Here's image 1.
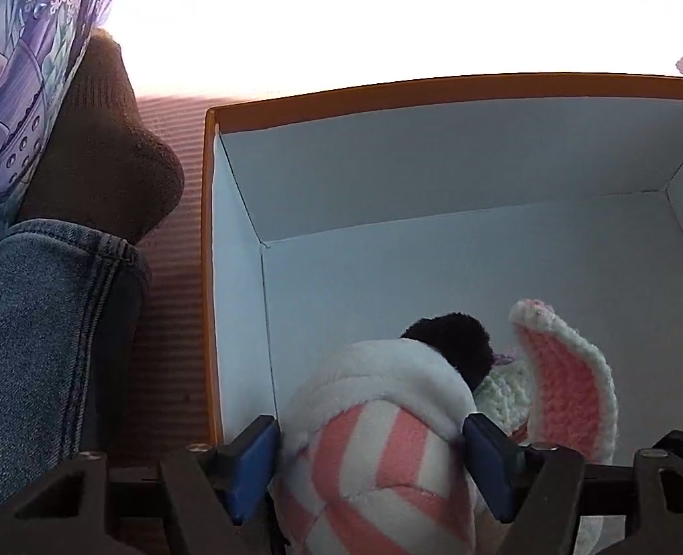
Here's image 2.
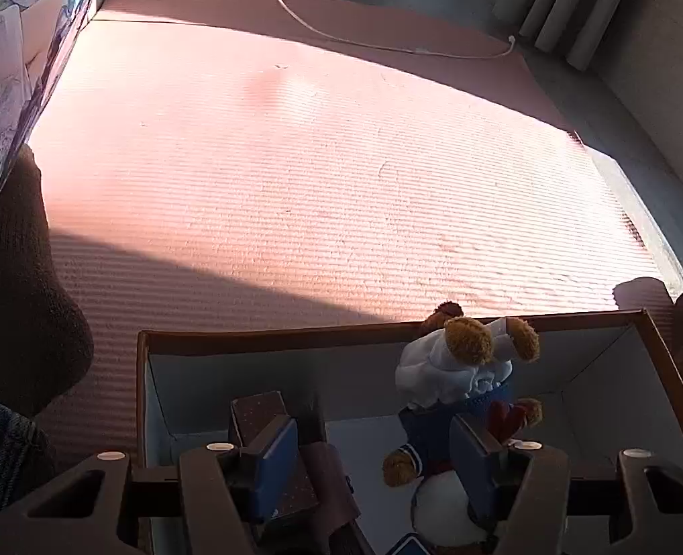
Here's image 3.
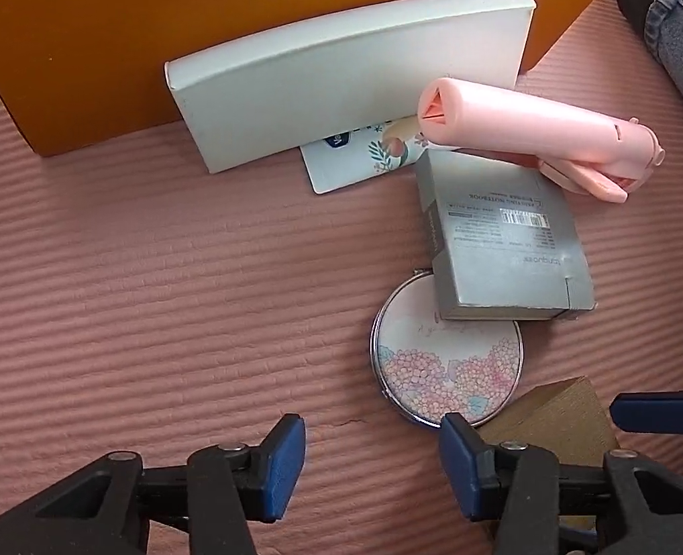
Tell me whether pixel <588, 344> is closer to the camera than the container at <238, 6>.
no
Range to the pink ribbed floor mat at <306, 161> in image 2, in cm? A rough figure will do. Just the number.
47
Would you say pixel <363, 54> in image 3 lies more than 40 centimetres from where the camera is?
no
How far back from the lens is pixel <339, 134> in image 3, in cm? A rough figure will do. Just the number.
24
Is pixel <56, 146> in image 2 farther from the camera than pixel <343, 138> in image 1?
yes
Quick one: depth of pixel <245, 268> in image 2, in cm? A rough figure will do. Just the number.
37
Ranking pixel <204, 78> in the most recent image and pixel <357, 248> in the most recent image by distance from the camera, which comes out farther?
pixel <357, 248> in the most recent image
